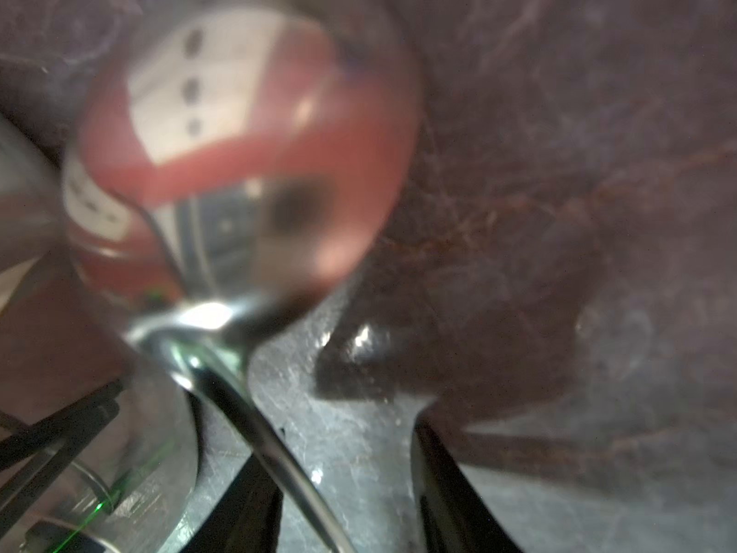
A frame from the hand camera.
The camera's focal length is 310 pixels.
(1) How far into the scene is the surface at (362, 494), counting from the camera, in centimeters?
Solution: roughly 11.6 cm
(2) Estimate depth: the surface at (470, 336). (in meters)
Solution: roughly 0.081 m
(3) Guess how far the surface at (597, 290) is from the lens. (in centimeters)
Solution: roughly 6.8 cm
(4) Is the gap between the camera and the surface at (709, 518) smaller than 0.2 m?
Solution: yes
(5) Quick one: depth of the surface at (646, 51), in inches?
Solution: roughly 2.1 in
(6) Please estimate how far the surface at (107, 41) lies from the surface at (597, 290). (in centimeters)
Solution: roughly 13.6 cm
